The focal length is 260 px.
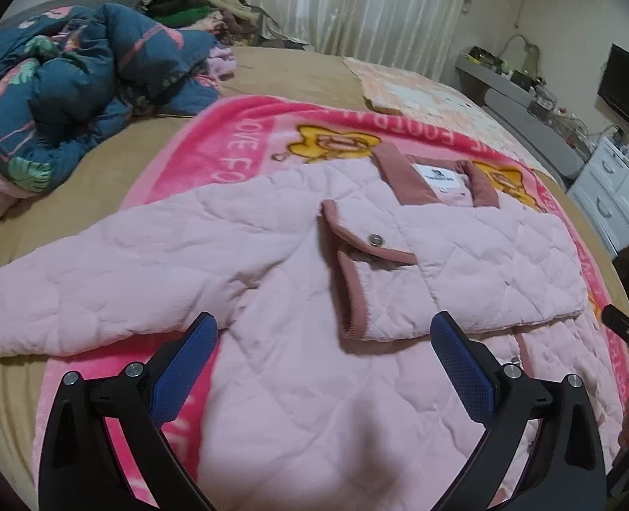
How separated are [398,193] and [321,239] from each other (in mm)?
134

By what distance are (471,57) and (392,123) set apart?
2.54 metres

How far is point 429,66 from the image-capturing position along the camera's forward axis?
1925mm

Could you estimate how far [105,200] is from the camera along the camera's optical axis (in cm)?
30.2

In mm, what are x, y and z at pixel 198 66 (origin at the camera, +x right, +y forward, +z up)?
(-322, 523, 506)

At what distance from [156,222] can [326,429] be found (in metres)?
0.25

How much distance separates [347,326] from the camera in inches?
7.80

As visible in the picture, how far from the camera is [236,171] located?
14.11 inches

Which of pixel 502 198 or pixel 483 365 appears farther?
pixel 502 198

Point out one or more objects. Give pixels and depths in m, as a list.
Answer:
- pink cartoon blanket (221, 160): 0.367 m
- pink quilted jacket (305, 381): 0.170 m
- bed (279, 71): 0.779 m

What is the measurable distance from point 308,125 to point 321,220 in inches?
11.23

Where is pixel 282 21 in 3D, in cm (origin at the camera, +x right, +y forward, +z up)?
(-31.7, 165.6, 211.6)

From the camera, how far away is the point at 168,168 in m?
0.34

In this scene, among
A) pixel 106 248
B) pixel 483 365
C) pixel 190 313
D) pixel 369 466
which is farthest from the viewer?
pixel 106 248

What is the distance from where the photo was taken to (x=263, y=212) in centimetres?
26.6

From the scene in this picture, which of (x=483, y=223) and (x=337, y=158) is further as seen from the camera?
(x=337, y=158)

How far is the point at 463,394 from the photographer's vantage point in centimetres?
7.3

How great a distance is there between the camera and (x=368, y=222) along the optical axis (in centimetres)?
24.0
